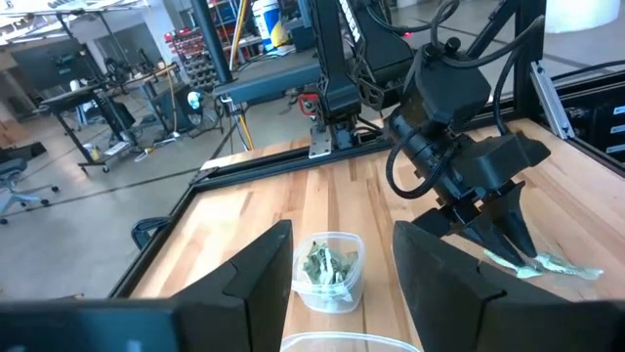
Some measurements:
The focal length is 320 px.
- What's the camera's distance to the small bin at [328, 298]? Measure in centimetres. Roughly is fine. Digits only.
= 33
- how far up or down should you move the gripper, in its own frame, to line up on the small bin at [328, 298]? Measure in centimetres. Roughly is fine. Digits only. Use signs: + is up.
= -18
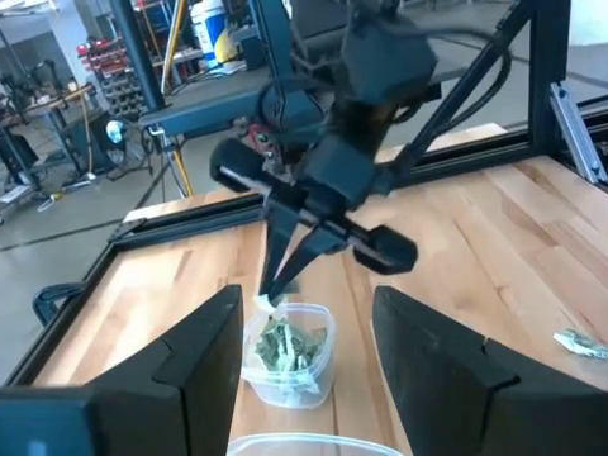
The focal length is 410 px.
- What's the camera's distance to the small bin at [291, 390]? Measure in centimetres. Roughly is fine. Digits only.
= 34
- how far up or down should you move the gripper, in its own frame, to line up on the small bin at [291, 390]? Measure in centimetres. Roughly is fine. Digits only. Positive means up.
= -19
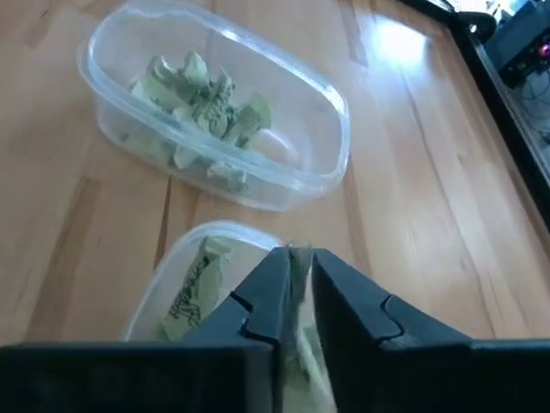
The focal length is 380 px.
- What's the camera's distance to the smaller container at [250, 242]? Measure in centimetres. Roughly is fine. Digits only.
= 14
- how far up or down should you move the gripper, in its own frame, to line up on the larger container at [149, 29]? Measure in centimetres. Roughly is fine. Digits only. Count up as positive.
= 7
